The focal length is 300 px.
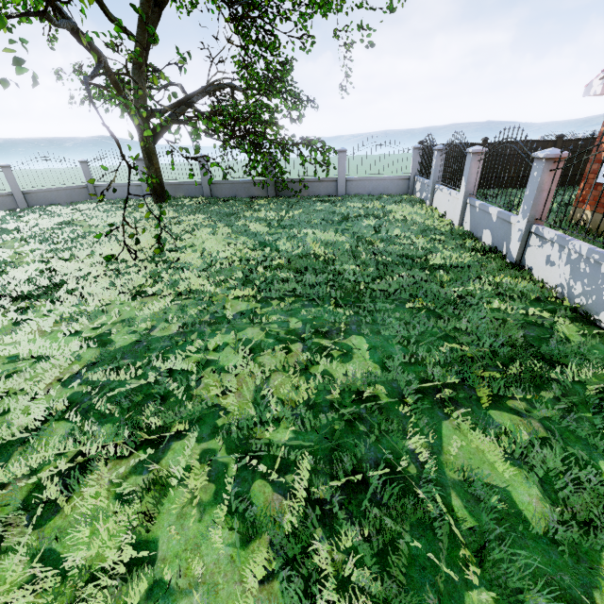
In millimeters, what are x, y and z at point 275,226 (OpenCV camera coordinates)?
(-973, -2748, 10922)

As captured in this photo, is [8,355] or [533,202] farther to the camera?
[533,202]

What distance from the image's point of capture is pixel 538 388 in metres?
3.58

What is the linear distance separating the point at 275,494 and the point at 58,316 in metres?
5.36

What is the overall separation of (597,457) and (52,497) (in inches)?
195

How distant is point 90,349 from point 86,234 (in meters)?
8.15

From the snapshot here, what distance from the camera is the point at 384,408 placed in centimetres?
345

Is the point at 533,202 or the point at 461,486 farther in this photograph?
the point at 533,202

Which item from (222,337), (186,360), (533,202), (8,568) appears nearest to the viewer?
(8,568)

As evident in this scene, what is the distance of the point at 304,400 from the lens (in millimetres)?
3588

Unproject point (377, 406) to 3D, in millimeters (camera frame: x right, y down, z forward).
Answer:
(841, 1155, 3344)

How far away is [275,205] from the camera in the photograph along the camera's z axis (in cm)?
1464

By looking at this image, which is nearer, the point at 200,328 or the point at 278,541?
the point at 278,541

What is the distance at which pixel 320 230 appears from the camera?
33.4 ft

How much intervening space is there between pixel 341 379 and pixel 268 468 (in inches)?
51.7

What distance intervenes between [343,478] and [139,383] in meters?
2.85

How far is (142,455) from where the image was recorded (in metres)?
2.97

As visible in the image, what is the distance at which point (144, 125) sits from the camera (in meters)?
7.61

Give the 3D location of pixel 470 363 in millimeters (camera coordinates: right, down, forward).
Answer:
(2141, 786, 3838)

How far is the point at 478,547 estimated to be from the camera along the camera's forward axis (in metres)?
2.28

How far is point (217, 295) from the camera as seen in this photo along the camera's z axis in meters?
6.17

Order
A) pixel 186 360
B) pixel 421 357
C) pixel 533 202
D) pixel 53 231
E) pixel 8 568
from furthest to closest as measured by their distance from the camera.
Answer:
1. pixel 53 231
2. pixel 533 202
3. pixel 186 360
4. pixel 421 357
5. pixel 8 568

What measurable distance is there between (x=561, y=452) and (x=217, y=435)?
3.35 m
